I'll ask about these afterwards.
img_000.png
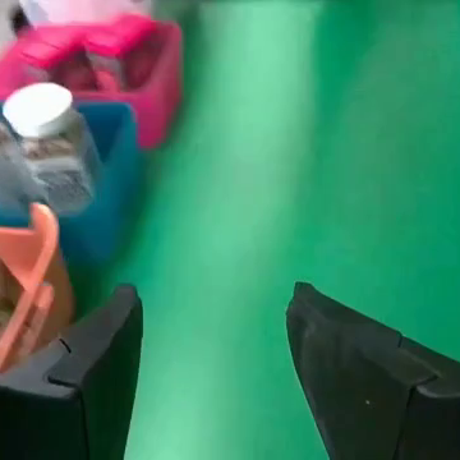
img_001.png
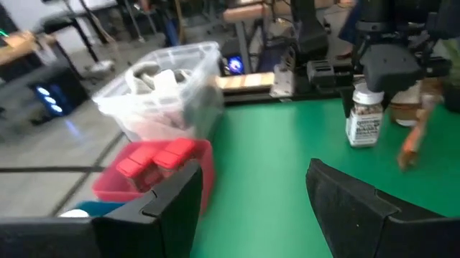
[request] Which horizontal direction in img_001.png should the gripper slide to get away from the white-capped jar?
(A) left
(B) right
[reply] A
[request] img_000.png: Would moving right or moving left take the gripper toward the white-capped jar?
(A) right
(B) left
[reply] B
